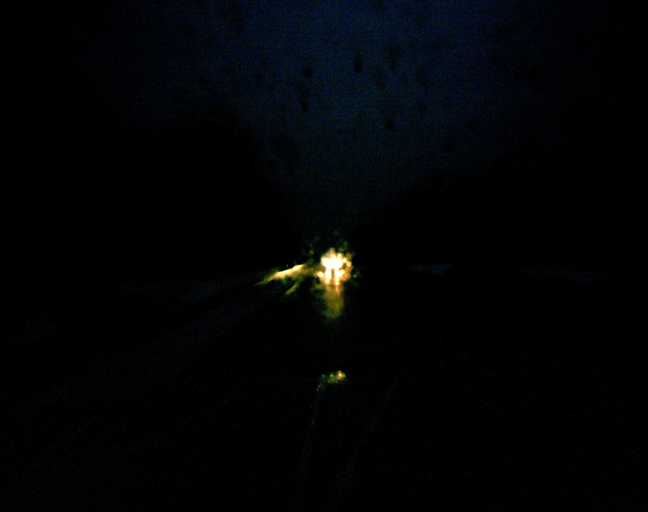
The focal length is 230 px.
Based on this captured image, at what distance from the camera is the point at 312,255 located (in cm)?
6019

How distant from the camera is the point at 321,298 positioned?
371 inches

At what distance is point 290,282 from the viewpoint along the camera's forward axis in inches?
537

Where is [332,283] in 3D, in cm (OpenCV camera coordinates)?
(44, 161, 1450)

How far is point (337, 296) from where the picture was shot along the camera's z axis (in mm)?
9627

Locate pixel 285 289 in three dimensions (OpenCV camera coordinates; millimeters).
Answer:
(-1974, 1526, 11184)

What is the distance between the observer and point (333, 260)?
32454 mm

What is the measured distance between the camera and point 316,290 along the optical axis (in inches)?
440

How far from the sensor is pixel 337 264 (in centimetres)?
3241

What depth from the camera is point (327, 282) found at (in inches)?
618

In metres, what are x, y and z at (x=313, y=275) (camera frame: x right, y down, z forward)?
(-1.06, 1.46, 19.89)

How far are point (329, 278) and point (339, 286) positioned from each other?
216 inches

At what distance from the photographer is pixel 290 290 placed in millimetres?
11589

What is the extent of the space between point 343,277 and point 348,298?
1004cm

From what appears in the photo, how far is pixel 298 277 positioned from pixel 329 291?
6.28 metres
